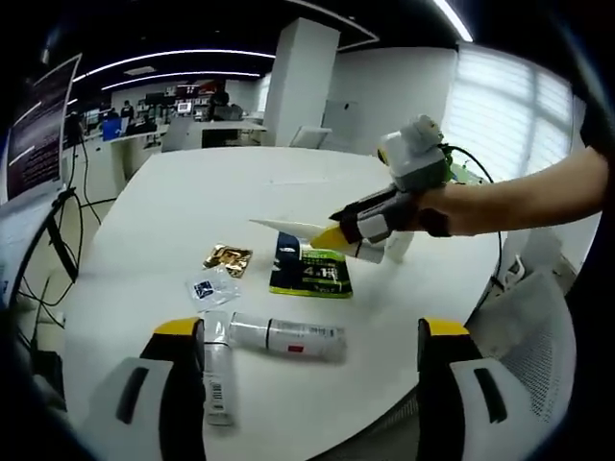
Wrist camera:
The distance from the camera to the spot at pixel column 218, row 138 comes out to 280 centimetres.
Between the spot at pixel column 174, row 207 and the spot at pixel column 385, row 133, the object deeper in the scene is the spot at pixel column 385, row 133.
The spot at pixel column 317, row 79 sits 246 centimetres from the camera.
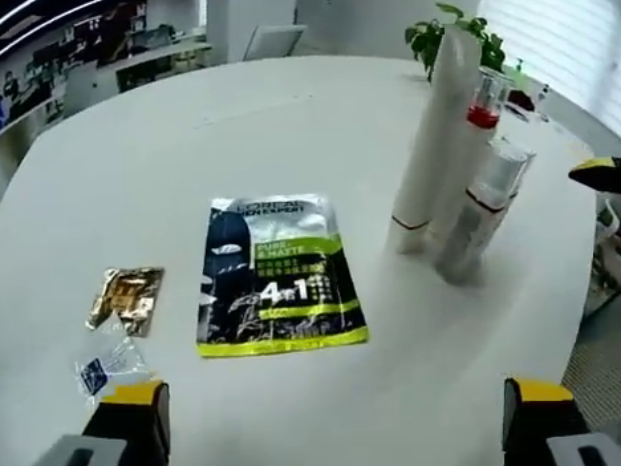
The distance from the camera to the spot at pixel column 258, row 368 comes out to 16 centimetres.
Between the spot at pixel column 220, row 278 and the spot at pixel column 208, row 98, the object deeper in the scene is the spot at pixel column 208, row 98.
The spot at pixel column 182, row 106 sits 52 centimetres from the camera.
